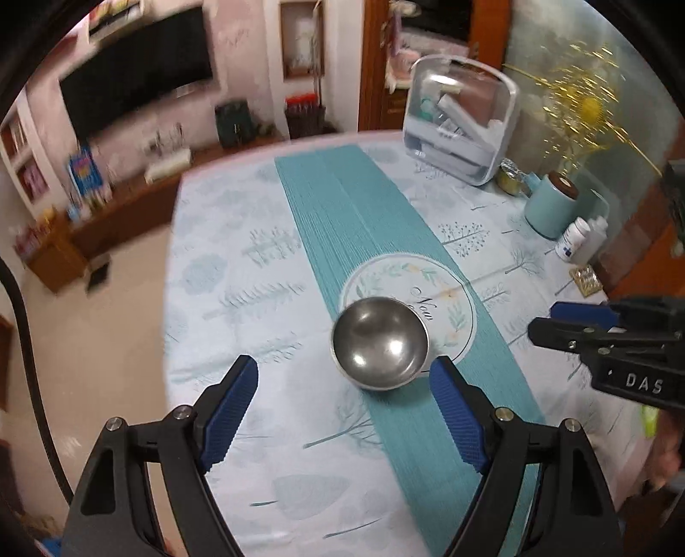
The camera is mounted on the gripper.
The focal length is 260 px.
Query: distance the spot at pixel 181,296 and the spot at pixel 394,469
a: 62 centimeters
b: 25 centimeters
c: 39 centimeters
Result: c
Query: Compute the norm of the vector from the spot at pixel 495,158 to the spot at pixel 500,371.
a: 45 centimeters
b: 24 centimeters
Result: a
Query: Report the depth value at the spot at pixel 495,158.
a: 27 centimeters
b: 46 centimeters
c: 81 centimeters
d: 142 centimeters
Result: b
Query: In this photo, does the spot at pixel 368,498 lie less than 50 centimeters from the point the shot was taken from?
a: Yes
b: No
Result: a
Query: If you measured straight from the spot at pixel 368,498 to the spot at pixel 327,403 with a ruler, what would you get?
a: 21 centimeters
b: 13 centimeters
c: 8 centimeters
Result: b
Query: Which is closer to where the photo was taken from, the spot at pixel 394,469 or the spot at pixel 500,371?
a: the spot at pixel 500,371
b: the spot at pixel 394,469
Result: b
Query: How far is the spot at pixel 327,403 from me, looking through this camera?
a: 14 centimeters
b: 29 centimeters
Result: b
